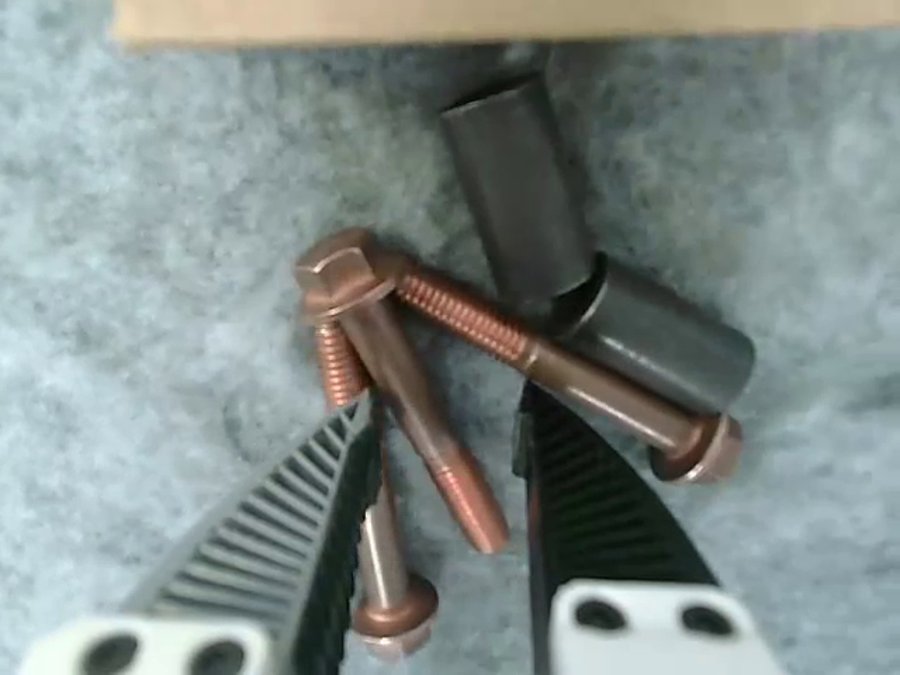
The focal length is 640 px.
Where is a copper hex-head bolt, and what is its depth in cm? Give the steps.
Pixel: (692, 449)
Edges: (411, 306), (734, 467)
Size in the image = √((734 − 411)² + (467 − 306)²) = 361 px
Physical size ≈ 7.0 cm
Distance from the camera = focal length × physical size ÷ size in the image = 640 × 7.0 ÷ 361 = 12.4 cm
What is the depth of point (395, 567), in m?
0.141
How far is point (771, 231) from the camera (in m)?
0.125
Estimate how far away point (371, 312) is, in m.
0.120
